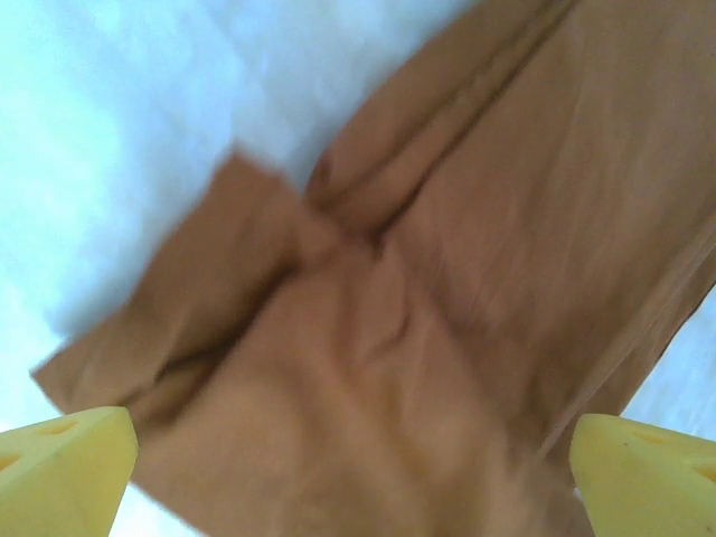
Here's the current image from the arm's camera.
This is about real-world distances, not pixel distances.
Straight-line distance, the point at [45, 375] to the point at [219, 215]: 8.4 centimetres.
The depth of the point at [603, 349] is 29.7 centimetres.
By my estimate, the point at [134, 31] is 15.9 centimetres from the camera.
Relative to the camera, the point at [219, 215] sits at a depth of 17.6 centimetres.
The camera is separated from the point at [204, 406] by 16.9 centimetres.
